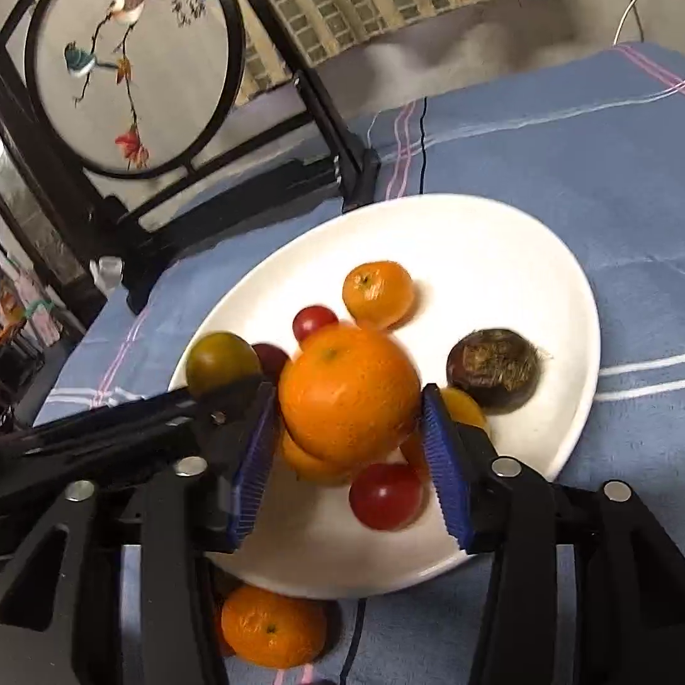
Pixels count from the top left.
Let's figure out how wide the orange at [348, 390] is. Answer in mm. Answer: 39 mm
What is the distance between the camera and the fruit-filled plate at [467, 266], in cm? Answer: 23.0 cm
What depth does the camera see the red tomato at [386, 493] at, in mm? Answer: 133 mm
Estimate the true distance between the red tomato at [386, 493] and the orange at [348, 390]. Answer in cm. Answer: 6.2 cm
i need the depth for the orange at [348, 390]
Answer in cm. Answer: 9.9 cm
